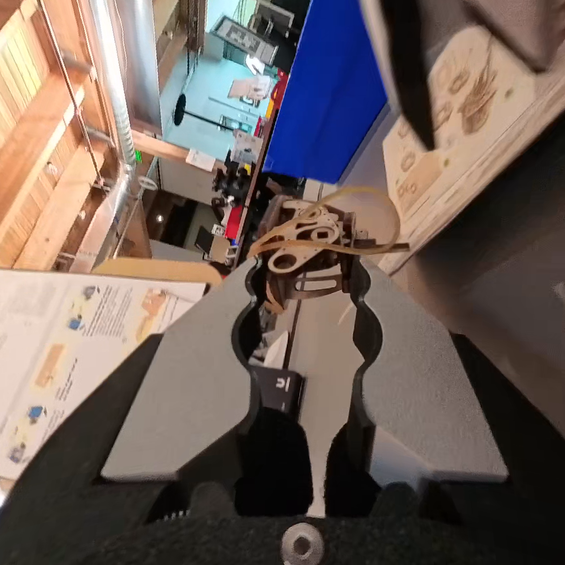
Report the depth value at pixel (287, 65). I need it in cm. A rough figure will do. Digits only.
281
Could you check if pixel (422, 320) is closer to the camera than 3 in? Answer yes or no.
No.
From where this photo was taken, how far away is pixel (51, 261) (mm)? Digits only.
5202
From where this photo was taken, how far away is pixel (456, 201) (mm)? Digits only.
165
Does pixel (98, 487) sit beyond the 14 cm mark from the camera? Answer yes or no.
No.
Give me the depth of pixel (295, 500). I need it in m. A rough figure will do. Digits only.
0.09
